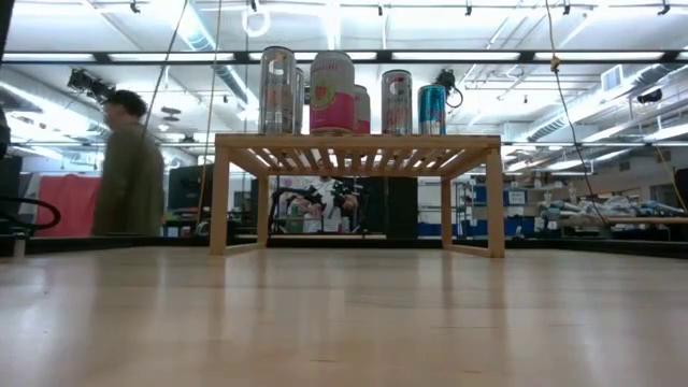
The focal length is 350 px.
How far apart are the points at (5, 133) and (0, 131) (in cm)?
0.8
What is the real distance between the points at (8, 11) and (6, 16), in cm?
0.7
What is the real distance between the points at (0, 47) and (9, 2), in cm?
5.4
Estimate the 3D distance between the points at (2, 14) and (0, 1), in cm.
1.3
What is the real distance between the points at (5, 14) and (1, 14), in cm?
0.6
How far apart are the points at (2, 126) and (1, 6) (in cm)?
13.5
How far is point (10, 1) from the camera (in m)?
0.409
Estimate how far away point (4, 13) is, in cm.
40.4
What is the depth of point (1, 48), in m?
0.406
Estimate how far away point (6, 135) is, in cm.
41.3
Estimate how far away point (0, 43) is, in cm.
40.4
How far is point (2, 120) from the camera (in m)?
0.403
